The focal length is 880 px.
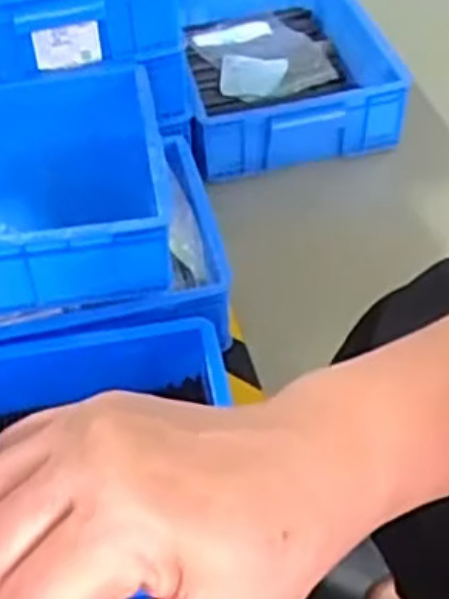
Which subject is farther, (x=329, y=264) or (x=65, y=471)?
(x=329, y=264)

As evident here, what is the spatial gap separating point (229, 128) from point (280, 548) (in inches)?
40.71

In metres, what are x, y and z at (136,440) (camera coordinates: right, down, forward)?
(-0.024, 0.039, 0.242)

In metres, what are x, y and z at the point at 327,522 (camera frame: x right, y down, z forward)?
(0.029, 0.064, 0.249)

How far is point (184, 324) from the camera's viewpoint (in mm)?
929

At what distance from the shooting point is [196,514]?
0.234 m

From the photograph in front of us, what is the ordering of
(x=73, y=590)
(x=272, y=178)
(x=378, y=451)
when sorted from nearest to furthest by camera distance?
1. (x=73, y=590)
2. (x=378, y=451)
3. (x=272, y=178)

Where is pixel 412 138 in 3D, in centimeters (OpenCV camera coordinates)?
(26.9, -22.9, 129.2)

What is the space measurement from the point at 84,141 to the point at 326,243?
0.389 meters

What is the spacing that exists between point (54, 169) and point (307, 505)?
0.948m

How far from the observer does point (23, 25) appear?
3.597 feet

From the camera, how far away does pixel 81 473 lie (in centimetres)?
23.9

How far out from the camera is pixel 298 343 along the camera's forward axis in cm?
128.6

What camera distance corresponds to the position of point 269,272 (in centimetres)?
128.3

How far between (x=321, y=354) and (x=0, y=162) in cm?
52.6

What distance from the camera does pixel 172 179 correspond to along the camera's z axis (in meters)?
1.102

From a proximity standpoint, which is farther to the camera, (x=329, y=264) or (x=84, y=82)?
(x=329, y=264)

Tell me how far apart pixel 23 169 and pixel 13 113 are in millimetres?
74

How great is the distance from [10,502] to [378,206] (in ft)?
3.638

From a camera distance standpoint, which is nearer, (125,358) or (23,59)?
(125,358)

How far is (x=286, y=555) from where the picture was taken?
0.243 meters

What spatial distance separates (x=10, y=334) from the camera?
3.060 feet

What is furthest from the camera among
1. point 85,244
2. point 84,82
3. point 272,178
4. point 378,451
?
point 272,178
